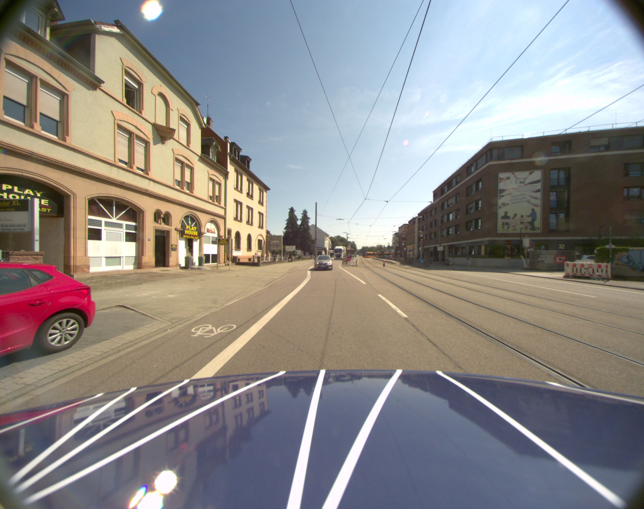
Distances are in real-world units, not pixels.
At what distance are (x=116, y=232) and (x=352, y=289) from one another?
41.8ft

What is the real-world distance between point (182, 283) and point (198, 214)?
9.22 m

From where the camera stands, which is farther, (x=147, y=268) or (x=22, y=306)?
(x=147, y=268)

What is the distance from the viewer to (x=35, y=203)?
8.88 m

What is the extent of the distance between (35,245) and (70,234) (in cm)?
124

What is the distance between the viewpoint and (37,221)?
9.33 meters

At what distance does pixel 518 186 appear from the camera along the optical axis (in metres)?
30.6

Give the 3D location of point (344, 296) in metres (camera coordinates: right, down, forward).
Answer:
(0.83, 1.54, 8.83)

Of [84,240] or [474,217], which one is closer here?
[84,240]

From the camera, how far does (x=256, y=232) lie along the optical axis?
30.2 metres

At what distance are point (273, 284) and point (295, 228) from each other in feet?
199

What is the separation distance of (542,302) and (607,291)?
6.77m

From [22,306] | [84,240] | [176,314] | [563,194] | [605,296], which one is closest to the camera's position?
[22,306]

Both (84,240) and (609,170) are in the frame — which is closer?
(84,240)

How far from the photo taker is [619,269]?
15176mm

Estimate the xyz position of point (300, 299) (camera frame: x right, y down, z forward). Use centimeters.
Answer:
(-88, 159, 849)

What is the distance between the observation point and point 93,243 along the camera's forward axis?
10928 millimetres

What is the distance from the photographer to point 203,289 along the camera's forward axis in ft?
32.4

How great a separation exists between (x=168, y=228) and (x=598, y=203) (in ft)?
155

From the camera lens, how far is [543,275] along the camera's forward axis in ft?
60.3

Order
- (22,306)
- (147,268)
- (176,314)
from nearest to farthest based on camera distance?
(22,306)
(176,314)
(147,268)

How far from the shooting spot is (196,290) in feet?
31.6

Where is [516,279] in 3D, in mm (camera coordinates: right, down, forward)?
(13257, 1567, 15497)
